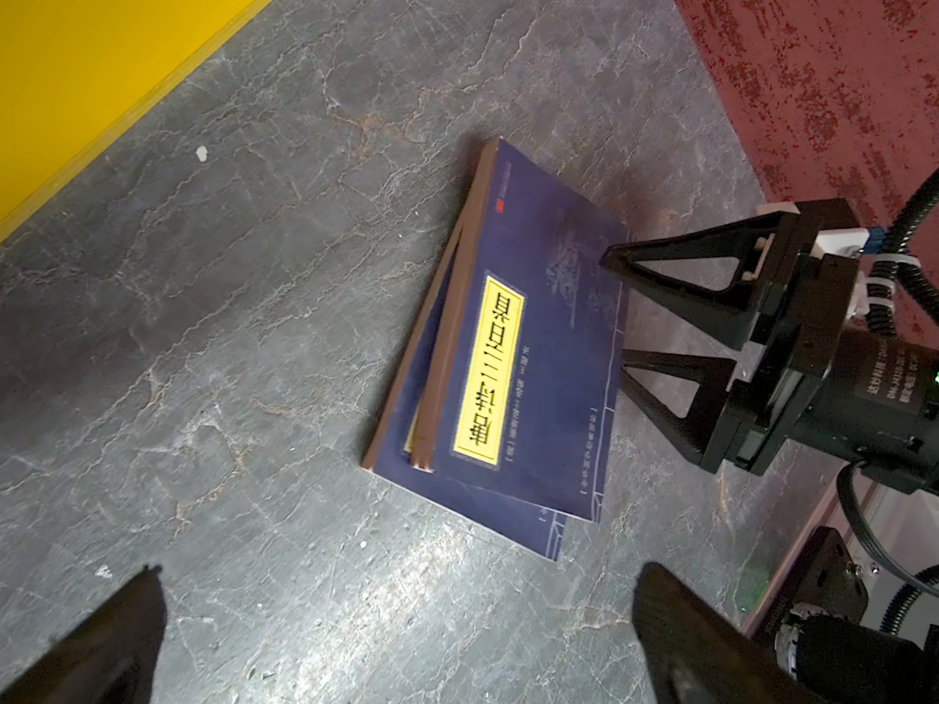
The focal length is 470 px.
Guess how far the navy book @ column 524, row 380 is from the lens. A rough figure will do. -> The navy book @ column 524, row 380 sits about 27cm away.
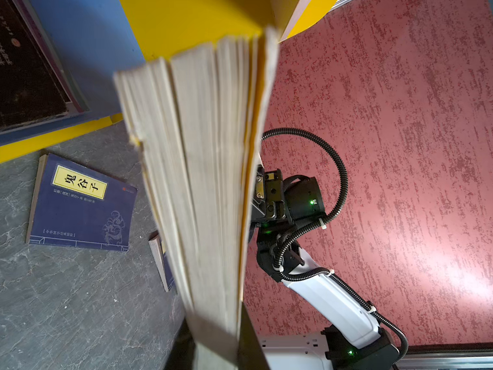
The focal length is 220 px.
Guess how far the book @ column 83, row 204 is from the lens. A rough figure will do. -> The book @ column 83, row 204 sits about 39cm away.
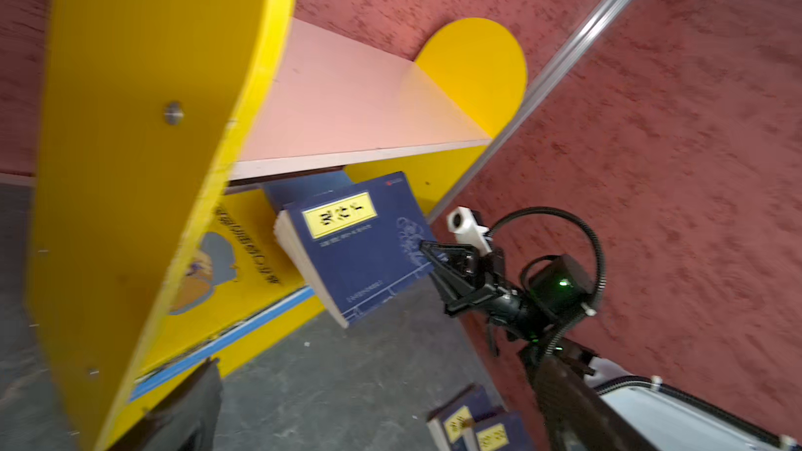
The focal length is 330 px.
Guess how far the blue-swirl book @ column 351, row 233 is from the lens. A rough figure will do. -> The blue-swirl book @ column 351, row 233 sits about 37cm away.
